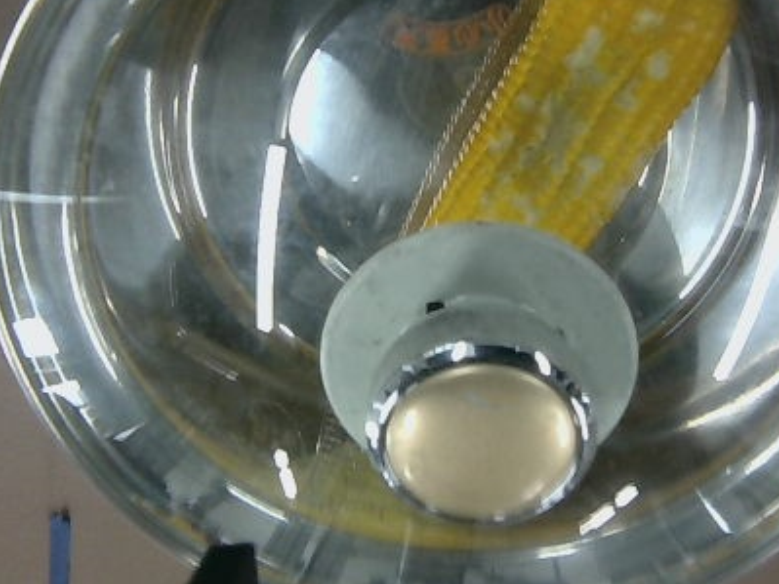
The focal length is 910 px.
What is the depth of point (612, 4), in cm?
23.8
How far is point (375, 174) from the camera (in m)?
0.331
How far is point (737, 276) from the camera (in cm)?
30.4
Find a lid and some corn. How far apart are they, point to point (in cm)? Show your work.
Lid: at (571, 2), depth: about 24.7 cm
Corn: at (555, 139), depth: about 25.4 cm
Difference in the image plane: about 3.7 cm
Depth difference = 25.4 - 24.7 = 0.7 cm
Straight-line distance = sqrt(difference in the image plane^2 + depth difference^2) = sqrt(3.7^2 + 0.7^2) = 3.8 cm
